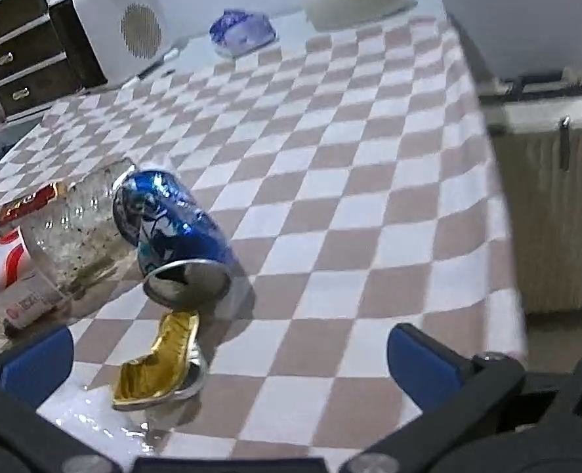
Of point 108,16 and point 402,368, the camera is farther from point 108,16.
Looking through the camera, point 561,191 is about 32 inches away.
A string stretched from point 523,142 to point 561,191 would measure 5 inches.
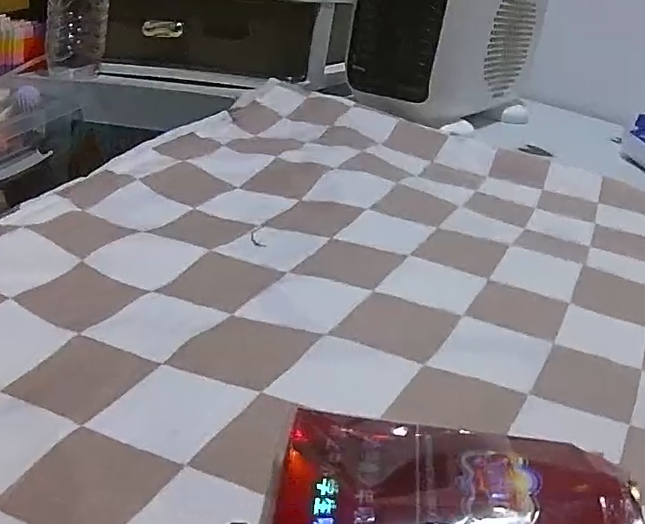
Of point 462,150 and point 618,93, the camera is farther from point 618,93.
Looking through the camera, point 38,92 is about 24 inches away.
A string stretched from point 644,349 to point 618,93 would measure 21 inches.
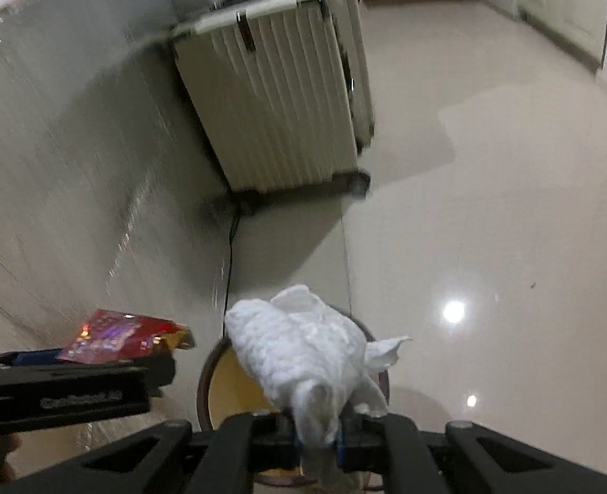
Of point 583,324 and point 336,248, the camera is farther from point 336,248.
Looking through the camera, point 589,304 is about 26 inches away.
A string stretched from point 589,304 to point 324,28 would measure 31 inches.
